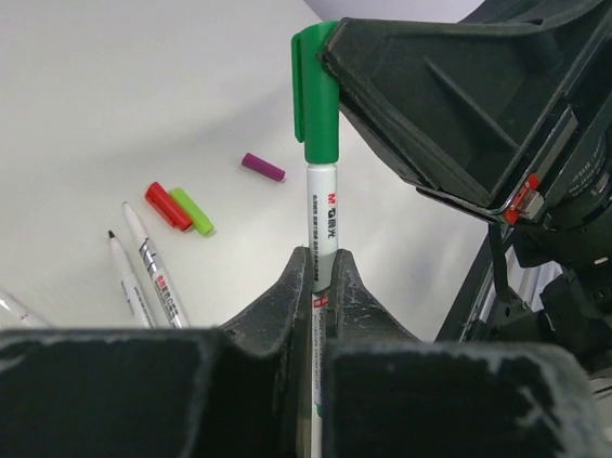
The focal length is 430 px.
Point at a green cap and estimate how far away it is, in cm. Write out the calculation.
Position in the image: (316, 89)
Edges: (313, 25), (318, 164)
Size in pixels = √((318 − 313)² + (164 − 25)²) = 139 px
Actual size ≈ 4.0 cm
Distance from the camera = focal length × actual size ÷ size in pixels = 430 × 4.0 ÷ 139 = 12.4 cm
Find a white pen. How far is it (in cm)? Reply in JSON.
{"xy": [169, 300], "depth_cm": 27.6}
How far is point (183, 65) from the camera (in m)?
0.420
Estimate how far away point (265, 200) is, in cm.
38.4
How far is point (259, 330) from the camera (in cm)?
8.1
